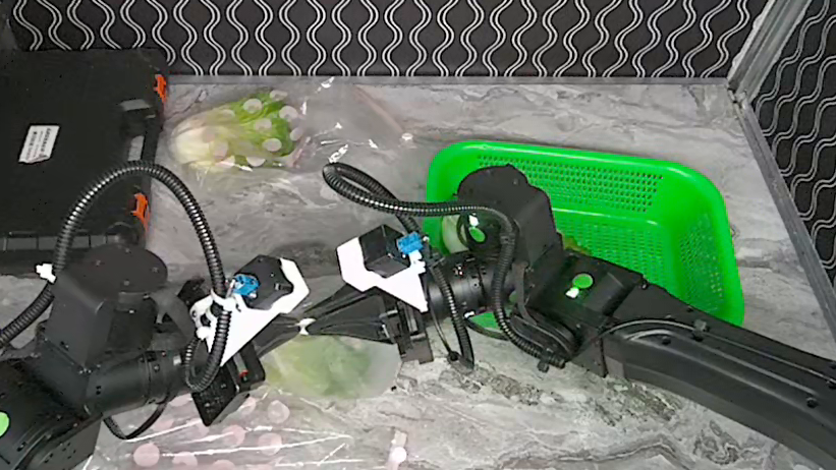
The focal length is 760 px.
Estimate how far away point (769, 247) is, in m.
1.039
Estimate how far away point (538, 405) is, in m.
0.903
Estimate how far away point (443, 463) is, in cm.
85.7
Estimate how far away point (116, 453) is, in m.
0.859
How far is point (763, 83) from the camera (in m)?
1.239
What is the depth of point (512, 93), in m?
1.222
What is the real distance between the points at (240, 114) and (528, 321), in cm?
59.4
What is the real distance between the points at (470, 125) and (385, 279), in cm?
63.3
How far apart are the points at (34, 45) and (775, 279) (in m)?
1.144
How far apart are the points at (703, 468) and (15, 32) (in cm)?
112.7
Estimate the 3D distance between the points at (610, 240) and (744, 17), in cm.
44.4
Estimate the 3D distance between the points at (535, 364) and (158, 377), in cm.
53.9
